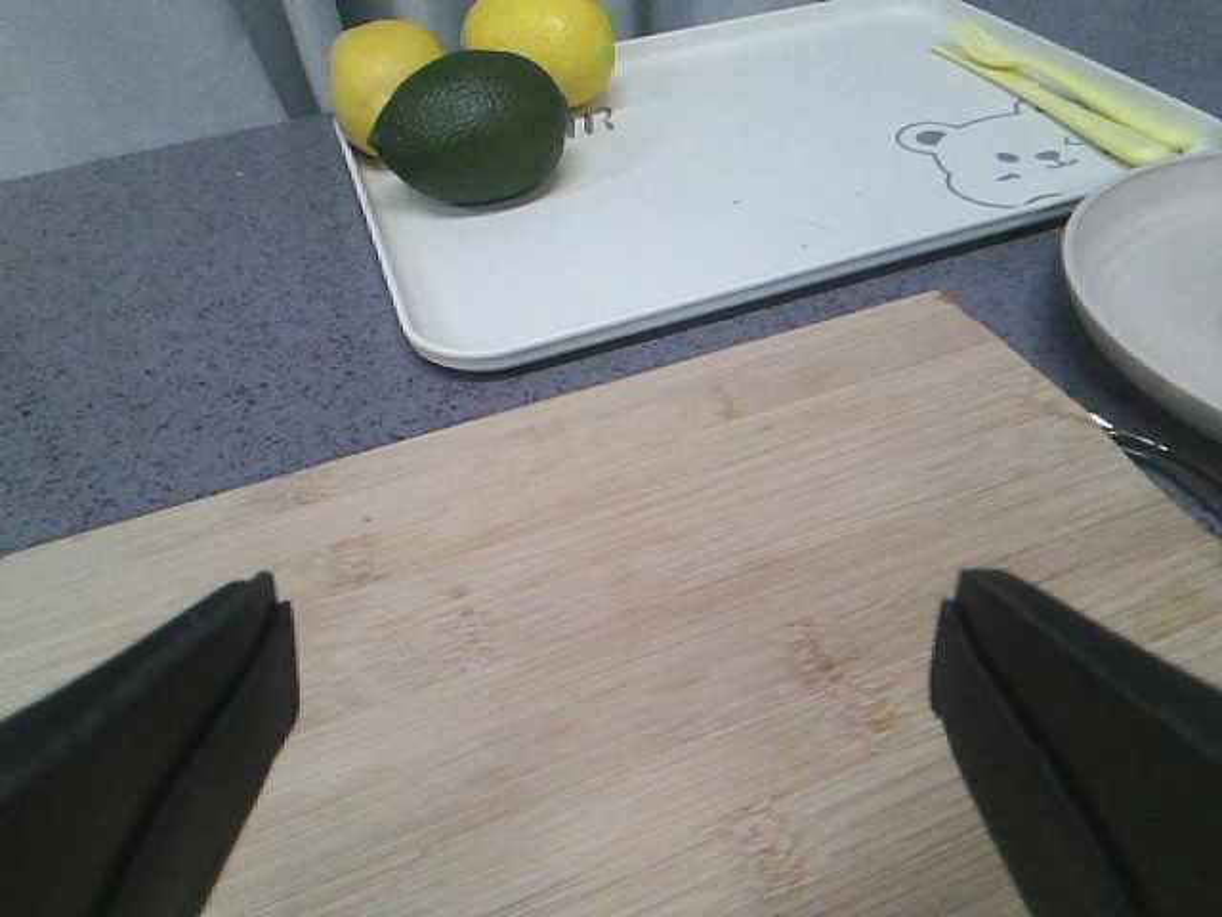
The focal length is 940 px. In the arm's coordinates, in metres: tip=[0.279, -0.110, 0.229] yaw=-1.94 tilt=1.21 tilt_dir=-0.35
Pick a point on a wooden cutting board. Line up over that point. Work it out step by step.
Wooden cutting board: at (667, 574)
Going straight down, the gripper lands: below the picture
Error right in the picture ≈ 0.015 m
Error up in the picture ≈ 0.096 m
Picture right, in the arm's axes = (cos(yaw), sin(yaw)) = (cos(-1.94), sin(-1.94)) = (-0.361, -0.933)
Picture up, in the arm's axes = (-sin(yaw), cos(yaw)) = (0.933, -0.361)
Move = error right × picture right + error up × picture up = 0.015 × (-0.361, -0.933) + 0.096 × (0.933, -0.361) = (0.084, -0.049) m
Goal = tip + move = (0.279, -0.110) + (0.084, -0.049) = (0.363, -0.159) m
Length of the move = √(0.084² + (-0.049)²) = 0.097 m
Lined up to begin with (within 0.02 m)? 0.097 ≥ 0.02, so no
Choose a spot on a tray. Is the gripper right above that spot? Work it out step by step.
Tray: at (766, 190)
Going straight down, the gripper lands: below the picture
Error right in the picture ≈ 0.070 m
Error up in the picture ≈ 0.326 m
Picture right, in the arm's axes = (cos(yaw), sin(yaw)) = (cos(-1.94), sin(-1.94)) = (-0.361, -0.933)
Picture up, in the arm's axes = (-sin(yaw), cos(yaw)) = (0.933, -0.361)
Move = error right × picture right + error up × picture up = 0.070 × (-0.361, -0.933) + 0.326 × (0.933, -0.361) = (0.279, -0.183) m
Goal = tip + move = (0.279, -0.110) + (0.279, -0.183) = (0.558, -0.293) m
Length of the move = √(0.279² + (-0.183)²) = 0.334 m
Lined up (within 0.02 m)? 0.334 ≥ 0.02, so no
